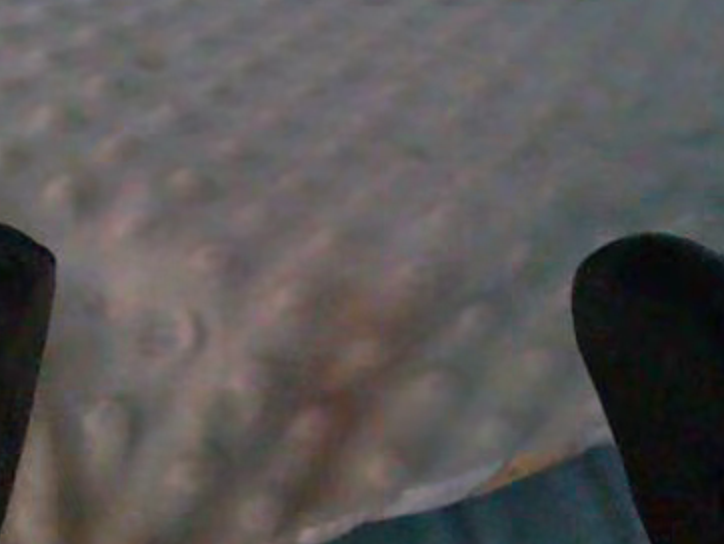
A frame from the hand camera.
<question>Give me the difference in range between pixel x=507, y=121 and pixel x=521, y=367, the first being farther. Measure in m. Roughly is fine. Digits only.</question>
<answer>0.05</answer>
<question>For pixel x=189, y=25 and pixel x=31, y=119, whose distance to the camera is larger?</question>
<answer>pixel x=189, y=25</answer>
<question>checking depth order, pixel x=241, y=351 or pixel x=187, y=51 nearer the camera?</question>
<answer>pixel x=241, y=351</answer>
